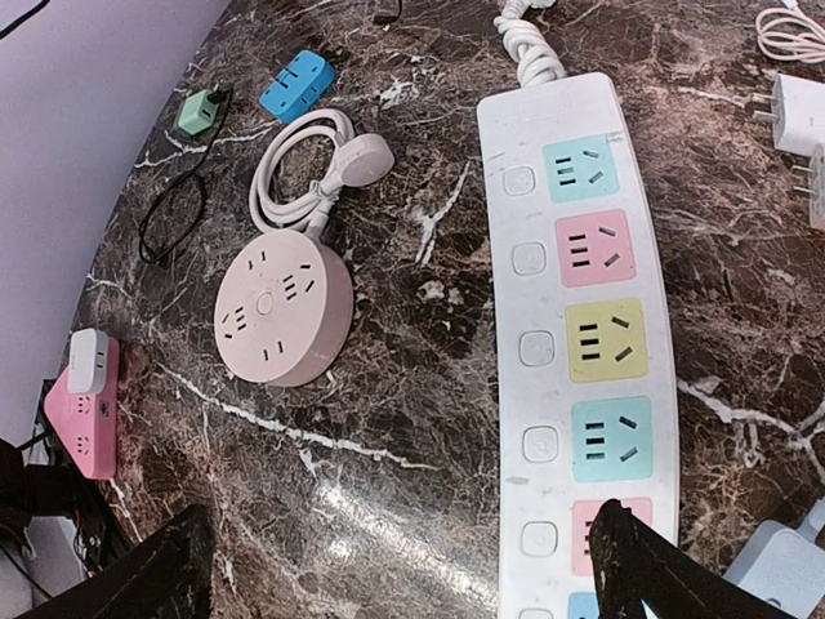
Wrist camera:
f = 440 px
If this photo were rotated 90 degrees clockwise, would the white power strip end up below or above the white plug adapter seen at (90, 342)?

below

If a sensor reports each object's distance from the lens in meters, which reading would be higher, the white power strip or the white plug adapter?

the white plug adapter

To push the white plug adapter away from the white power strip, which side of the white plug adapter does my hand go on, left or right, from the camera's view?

right

